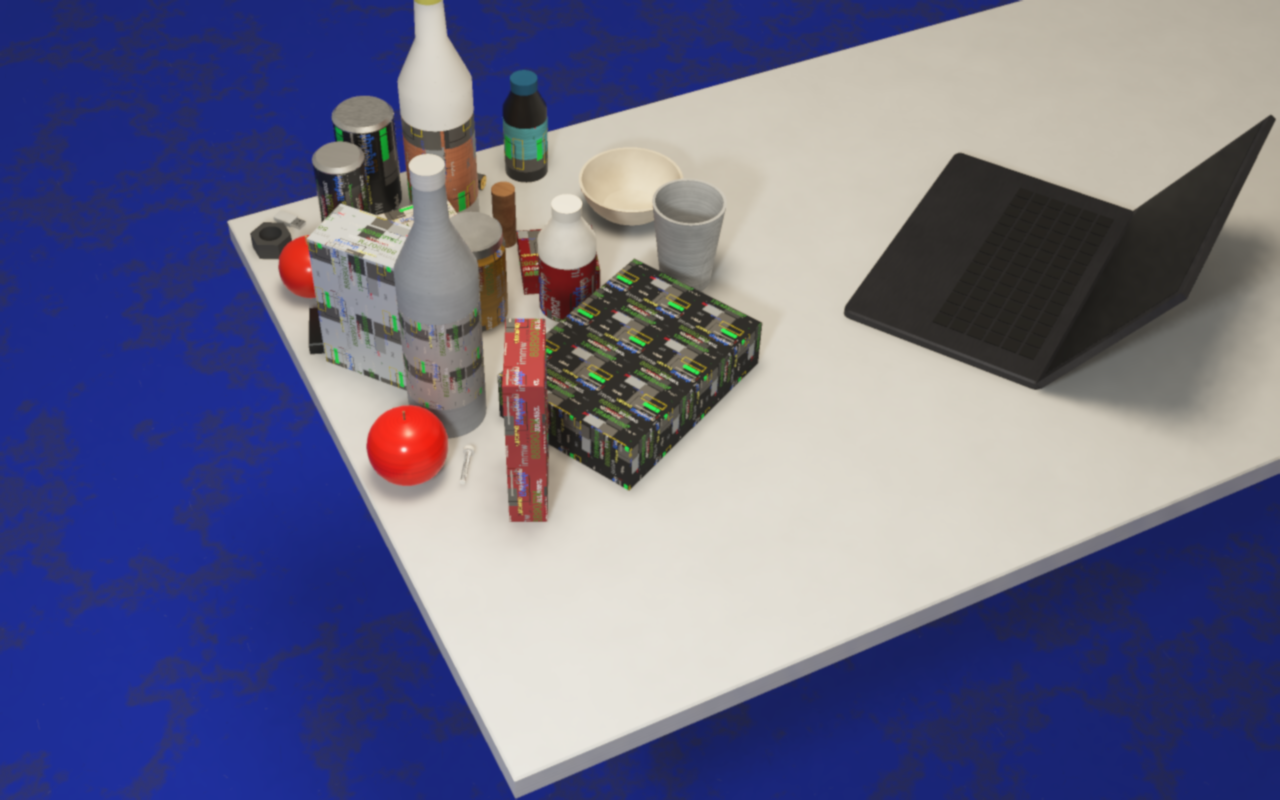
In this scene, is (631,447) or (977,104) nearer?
(631,447)

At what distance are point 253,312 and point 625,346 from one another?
136.7cm

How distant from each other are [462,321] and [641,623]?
0.32 metres

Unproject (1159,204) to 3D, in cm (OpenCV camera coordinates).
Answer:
(56.4, -21.2, 174.5)

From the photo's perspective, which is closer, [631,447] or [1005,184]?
[631,447]

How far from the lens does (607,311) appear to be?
5.274 ft

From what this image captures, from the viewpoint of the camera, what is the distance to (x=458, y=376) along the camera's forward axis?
1505 millimetres

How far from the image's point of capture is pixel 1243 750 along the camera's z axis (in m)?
2.20

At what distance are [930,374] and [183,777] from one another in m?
1.15

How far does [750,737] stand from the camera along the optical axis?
7.206ft

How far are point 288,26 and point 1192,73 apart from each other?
2.02m

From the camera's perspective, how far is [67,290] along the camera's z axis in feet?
9.18

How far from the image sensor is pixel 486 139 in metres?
3.13

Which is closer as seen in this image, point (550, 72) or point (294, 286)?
point (294, 286)

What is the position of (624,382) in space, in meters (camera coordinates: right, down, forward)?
(-0.015, -0.017, 1.538)

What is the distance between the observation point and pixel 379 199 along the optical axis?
1.77 m

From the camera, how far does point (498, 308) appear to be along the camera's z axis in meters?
1.65

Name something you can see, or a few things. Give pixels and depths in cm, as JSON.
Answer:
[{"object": "bowl", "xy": [626, 183], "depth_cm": 183.3}, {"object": "cylinder", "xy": [505, 210], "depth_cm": 172.4}]
